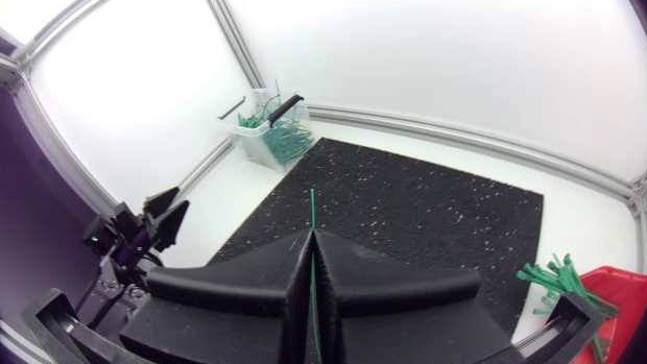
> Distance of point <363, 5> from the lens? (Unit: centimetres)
41.8 cm
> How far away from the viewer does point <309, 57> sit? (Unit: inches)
25.3 in
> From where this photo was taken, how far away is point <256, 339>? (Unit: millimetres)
33 mm
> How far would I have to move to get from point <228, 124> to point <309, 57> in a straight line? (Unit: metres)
0.313 m
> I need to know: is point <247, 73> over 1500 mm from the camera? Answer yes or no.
no
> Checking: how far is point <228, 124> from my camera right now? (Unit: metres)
0.580 m
